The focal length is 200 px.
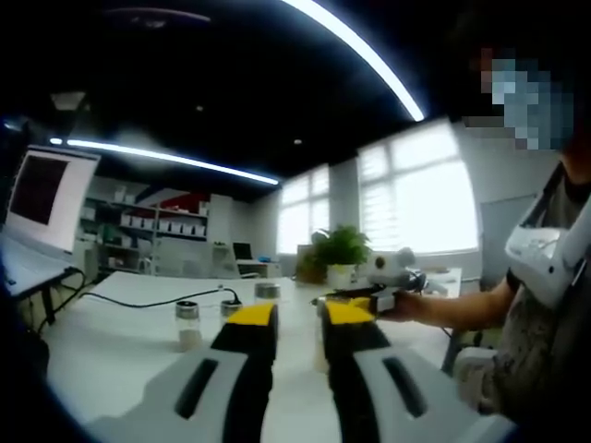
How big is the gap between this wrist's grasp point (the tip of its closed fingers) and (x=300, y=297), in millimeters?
731

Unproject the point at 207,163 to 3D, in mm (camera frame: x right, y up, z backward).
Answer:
(-1815, 1098, -3388)

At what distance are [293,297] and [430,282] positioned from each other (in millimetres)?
623

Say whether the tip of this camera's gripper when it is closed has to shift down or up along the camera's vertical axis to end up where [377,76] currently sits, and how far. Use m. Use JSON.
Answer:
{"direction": "up", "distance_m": 1.780}

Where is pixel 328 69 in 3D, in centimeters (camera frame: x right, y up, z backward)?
(33.7, 174.3, -172.7)

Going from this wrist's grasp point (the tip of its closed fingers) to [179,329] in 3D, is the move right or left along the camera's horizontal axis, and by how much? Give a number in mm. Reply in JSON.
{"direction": "left", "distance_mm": 209}

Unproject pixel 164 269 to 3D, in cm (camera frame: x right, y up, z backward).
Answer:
(-103.6, -38.9, -118.6)

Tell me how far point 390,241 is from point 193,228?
14.873 feet

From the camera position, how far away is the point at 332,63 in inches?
63.73

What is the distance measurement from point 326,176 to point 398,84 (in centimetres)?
238.0

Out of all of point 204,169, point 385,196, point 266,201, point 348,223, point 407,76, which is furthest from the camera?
point 266,201

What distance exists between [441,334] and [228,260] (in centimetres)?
209.4

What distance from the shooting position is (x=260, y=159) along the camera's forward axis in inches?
159.11

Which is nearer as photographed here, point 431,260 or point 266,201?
point 431,260

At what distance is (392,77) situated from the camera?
134.1 cm

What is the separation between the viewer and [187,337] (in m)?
0.248

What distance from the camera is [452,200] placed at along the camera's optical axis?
180.3 cm

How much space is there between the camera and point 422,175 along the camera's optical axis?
2.161 m

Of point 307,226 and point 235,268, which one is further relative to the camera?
point 307,226

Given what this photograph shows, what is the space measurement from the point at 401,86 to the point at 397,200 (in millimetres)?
1539

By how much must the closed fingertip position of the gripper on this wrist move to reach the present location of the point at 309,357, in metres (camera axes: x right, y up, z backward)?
(0.021, -0.198, -0.157)

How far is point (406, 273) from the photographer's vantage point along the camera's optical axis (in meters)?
0.306

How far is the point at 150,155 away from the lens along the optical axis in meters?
2.705

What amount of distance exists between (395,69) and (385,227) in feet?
6.978

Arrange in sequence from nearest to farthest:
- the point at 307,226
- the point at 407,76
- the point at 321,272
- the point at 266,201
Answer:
the point at 321,272 → the point at 407,76 → the point at 307,226 → the point at 266,201

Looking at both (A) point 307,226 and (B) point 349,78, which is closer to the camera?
(B) point 349,78

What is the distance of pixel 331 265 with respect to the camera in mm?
1075
